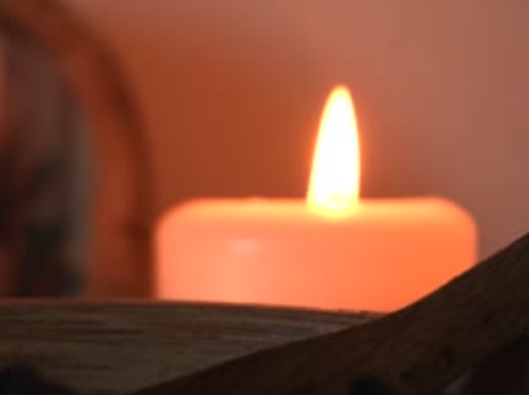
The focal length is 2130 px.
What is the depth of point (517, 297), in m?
0.303
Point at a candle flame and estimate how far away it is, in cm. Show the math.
Location: (336, 159)
Endpoints: (332, 214), (342, 87)
Apparent span = √((342 − 332)² + (214 − 87)²) = 127 px
Real span ≈ 2.7 cm
Depth = focal length × real span ÷ apparent span = 2130 × 2.7 ÷ 127 = 45.3 cm
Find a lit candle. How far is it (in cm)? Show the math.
Location: (318, 239)
Endpoints: (157, 252), (474, 227)
Apparent span = √((474 − 157)² + (252 − 227)²) = 318 px
Real span ≈ 6.2 cm
Depth = focal length × real span ÷ apparent span = 2130 × 6.2 ÷ 318 = 41.5 cm
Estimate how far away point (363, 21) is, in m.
0.523
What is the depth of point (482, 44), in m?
0.499
